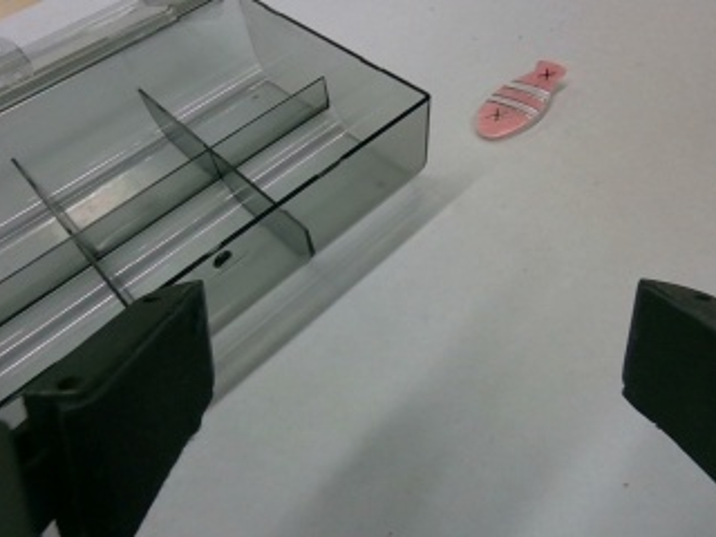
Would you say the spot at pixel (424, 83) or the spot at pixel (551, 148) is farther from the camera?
the spot at pixel (424, 83)
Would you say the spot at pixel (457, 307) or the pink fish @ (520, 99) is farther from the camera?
the pink fish @ (520, 99)
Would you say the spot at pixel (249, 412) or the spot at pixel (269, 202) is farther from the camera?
the spot at pixel (269, 202)
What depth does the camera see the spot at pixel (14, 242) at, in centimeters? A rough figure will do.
approx. 21 cm
